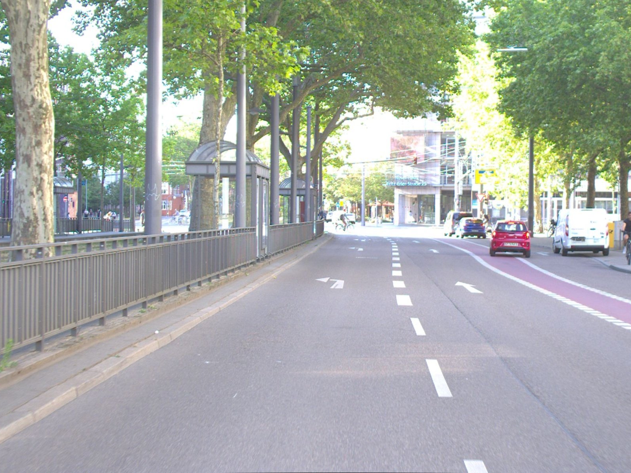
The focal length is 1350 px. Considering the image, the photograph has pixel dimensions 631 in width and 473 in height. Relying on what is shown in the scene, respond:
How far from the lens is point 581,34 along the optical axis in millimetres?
59902

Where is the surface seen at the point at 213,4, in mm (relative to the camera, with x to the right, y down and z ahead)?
(-2256, -5120, 30015)

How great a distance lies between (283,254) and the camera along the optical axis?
40604mm

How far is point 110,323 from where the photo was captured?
14687 millimetres

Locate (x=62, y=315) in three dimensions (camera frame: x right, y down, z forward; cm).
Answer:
(-235, 73, 1259)

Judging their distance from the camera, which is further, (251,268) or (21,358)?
(251,268)

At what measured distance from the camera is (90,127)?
72888 mm

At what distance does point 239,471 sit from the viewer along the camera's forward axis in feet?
27.4

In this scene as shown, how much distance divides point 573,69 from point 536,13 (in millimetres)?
4086

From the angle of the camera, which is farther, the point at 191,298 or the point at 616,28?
the point at 616,28

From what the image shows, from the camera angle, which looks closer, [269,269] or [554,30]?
[269,269]

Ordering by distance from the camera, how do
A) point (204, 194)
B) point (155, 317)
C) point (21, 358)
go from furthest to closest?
1. point (204, 194)
2. point (155, 317)
3. point (21, 358)

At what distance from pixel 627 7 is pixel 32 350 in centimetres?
5266

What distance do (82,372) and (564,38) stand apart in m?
51.1

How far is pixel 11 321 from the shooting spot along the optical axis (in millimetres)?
10828

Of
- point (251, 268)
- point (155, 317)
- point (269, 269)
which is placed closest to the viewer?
point (155, 317)

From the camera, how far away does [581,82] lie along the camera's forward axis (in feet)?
201

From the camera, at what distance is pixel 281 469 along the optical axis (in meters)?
8.51

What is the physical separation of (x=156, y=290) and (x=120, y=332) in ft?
8.56

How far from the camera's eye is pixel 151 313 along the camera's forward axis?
18.1 metres

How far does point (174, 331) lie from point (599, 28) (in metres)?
44.5

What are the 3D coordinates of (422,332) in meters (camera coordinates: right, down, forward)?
(1.47, 1.30, 18.49)

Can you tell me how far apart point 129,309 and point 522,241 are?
129 ft
